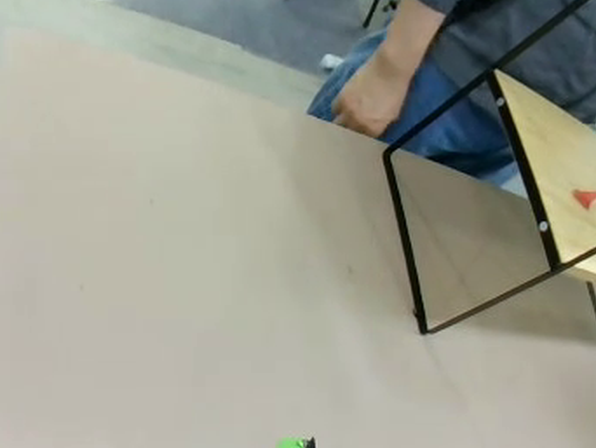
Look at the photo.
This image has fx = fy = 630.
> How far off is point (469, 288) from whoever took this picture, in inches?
Roughly 30.2 inches
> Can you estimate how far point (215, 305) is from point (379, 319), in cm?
Roughly 19.5 centimeters
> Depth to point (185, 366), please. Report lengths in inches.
Roughly 19.1 inches
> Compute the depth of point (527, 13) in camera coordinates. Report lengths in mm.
Roughly 733 millimeters
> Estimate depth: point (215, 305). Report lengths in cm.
Roughly 53.2 centimeters
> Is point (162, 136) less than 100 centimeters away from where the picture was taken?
Yes
